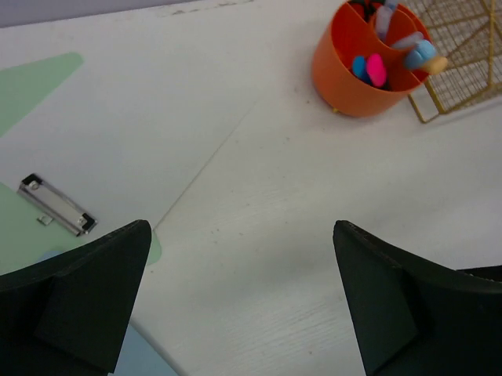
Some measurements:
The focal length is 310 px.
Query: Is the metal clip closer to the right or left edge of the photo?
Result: left
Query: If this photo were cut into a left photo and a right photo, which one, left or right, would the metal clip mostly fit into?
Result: left
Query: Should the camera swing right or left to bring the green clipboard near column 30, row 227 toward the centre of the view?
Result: left
